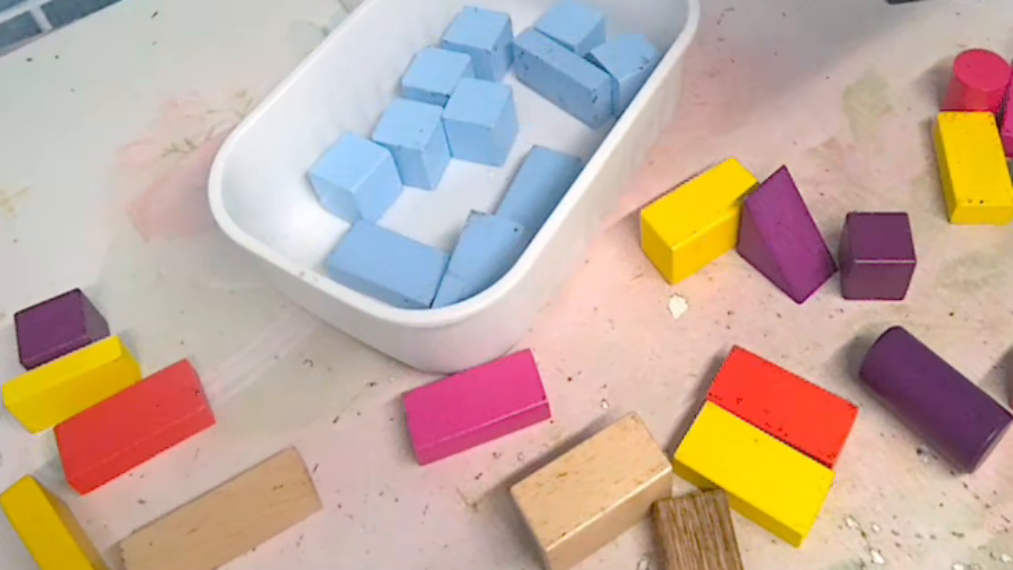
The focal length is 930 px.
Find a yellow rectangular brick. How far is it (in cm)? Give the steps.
Pixel: (729, 458)
Edge pixels: (687, 433), (820, 513)
Apparent size = sqrt((820 - 687)**2 + (513 - 433)**2) = 155 px
Real size ~ 6.0 cm
Depth = focal length * real size / apparent size = 930 * 6.0 / 155 = 36.0 cm
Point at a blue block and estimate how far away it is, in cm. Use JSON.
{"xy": [379, 263], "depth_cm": 43.2}
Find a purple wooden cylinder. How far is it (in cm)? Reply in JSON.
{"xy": [961, 418], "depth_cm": 37.3}
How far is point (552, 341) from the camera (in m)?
0.43
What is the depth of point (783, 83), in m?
0.52
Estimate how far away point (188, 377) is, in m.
0.41
